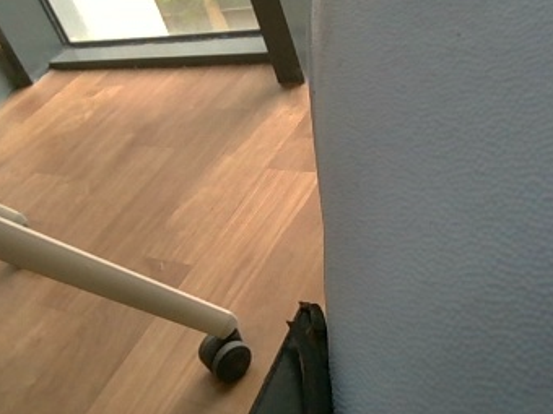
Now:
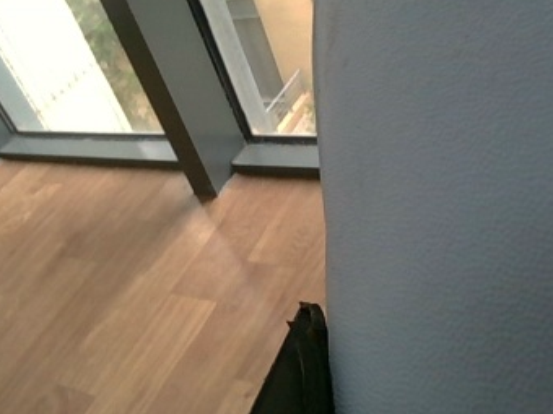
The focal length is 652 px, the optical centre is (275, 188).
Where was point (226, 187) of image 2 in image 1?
hidden
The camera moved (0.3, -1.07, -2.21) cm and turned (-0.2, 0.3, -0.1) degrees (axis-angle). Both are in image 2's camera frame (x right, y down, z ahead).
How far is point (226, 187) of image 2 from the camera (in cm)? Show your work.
In image 1: hidden, so can't triangulate
Estimated depth ≈ 135.6 cm
